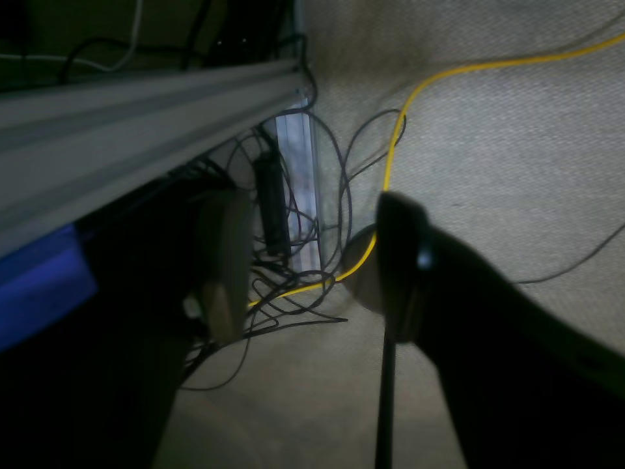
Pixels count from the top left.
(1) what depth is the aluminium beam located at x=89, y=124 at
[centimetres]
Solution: 18.3
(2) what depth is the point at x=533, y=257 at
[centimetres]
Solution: 63.6
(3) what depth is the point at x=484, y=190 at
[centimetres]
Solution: 59.8
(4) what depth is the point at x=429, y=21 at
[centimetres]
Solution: 50.1
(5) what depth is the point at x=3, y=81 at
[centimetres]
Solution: 67.4
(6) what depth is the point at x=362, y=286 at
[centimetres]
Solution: 74.1
